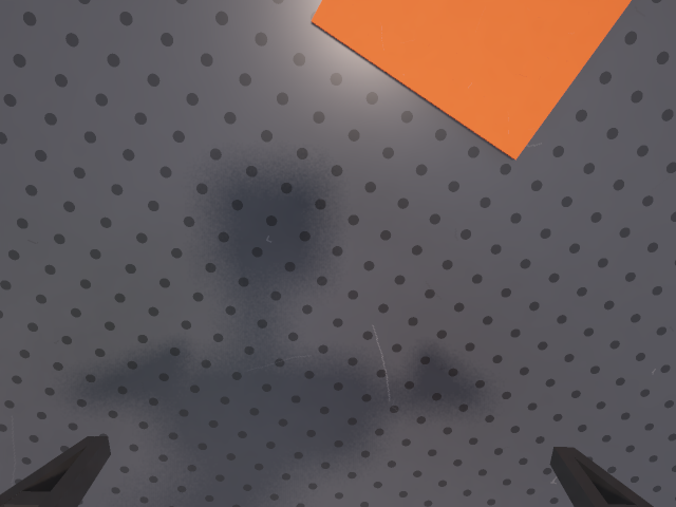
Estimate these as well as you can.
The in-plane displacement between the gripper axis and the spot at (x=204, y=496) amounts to seven centimetres to the left and twelve centimetres down.
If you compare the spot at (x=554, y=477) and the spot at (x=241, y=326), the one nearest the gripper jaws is the spot at (x=241, y=326).
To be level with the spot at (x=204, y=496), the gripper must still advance ten centimetres.
